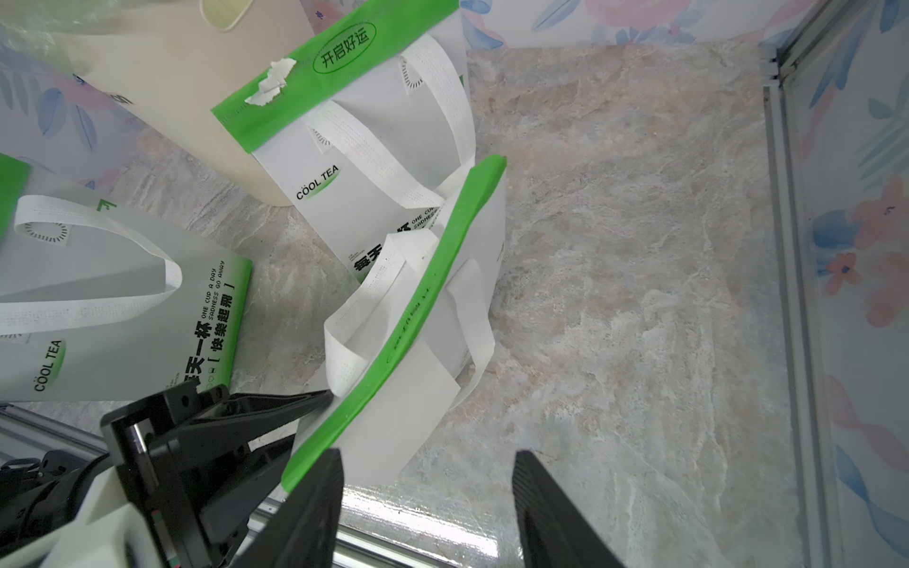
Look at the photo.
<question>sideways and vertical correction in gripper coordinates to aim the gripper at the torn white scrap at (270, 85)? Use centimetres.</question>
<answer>Move the gripper 11.2 centimetres left and 10.4 centimetres up.</answer>
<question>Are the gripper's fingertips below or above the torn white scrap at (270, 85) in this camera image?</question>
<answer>The gripper's fingertips appear below the torn white scrap at (270, 85) in the camera image.</answer>
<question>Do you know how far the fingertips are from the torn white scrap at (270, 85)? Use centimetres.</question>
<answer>Looks like 23.8 centimetres.</answer>
